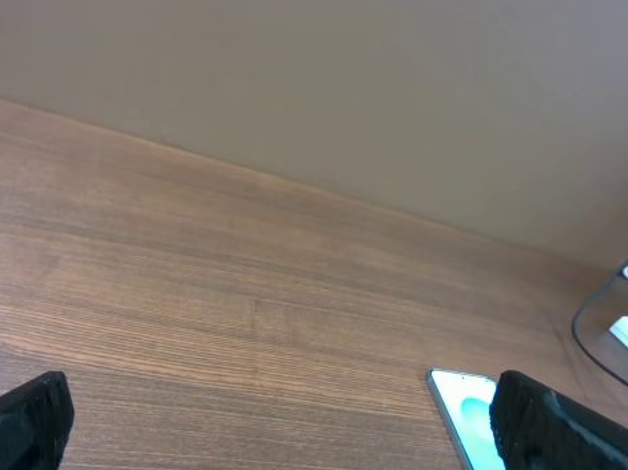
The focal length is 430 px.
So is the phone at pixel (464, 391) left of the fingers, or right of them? right
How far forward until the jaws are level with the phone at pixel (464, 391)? 8.0 inches
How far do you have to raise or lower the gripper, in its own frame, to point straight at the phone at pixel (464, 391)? down: 8.0 inches
